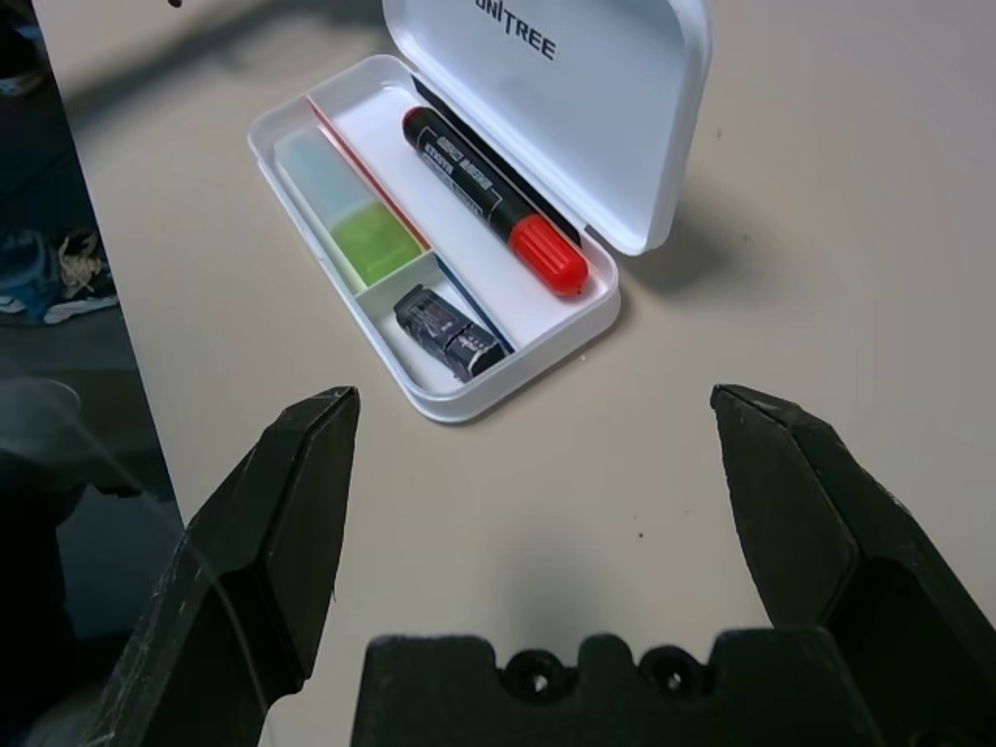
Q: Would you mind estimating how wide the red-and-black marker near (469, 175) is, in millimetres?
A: Best guess: 17 millimetres.
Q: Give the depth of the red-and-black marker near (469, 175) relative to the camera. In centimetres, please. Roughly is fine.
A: The red-and-black marker near (469, 175) sits about 25 centimetres away.
